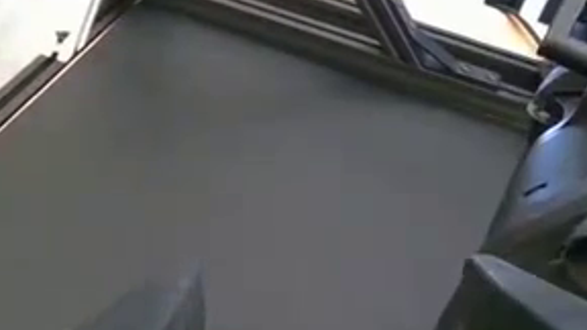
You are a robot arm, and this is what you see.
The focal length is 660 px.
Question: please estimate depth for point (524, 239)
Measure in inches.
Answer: 5.2 inches

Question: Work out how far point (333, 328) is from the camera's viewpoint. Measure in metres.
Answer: 0.341 metres

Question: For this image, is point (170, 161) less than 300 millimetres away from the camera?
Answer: no

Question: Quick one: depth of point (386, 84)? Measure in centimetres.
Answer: 51.4 centimetres

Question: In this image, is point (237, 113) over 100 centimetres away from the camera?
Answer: no

